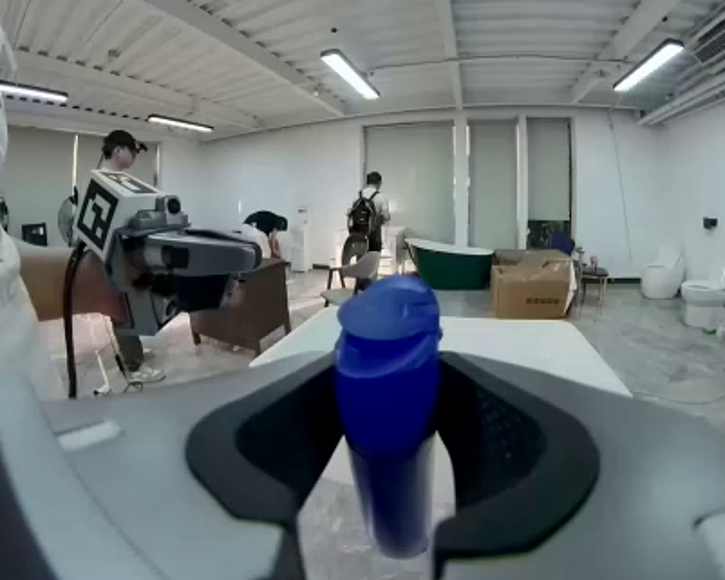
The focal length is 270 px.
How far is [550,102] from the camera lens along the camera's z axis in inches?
106.75

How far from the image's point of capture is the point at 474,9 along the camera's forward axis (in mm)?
1393

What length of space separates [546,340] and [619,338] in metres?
1.526

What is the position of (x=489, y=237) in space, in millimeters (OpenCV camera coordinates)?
(2012, -780, 4009)

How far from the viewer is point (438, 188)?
4.063 metres

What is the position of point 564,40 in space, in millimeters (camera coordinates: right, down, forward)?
(1991, -2353, 1520)

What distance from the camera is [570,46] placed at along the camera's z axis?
1.580 metres

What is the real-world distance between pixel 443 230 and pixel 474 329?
306.1cm

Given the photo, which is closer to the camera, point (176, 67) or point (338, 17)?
point (338, 17)

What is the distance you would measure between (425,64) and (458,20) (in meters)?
0.561

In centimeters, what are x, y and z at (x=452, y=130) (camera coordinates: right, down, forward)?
(142.5, -248.7, 367.5)

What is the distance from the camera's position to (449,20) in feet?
4.564

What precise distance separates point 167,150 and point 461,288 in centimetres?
638.8

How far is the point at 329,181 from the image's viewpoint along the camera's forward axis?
4601mm

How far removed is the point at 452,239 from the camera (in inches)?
165.96

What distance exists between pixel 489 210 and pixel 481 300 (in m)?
1.573

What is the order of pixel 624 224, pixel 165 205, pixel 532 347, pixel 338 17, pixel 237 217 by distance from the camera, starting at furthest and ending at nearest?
1. pixel 237 217
2. pixel 624 224
3. pixel 338 17
4. pixel 532 347
5. pixel 165 205

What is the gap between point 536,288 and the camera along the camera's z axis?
8.147 ft

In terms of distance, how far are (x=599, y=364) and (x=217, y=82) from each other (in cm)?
475.5

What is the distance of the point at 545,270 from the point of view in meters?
2.417

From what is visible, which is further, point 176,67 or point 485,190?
point 485,190

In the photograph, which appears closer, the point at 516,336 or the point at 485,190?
the point at 516,336

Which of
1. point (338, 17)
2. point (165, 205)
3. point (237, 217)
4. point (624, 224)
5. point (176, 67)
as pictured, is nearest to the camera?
point (165, 205)
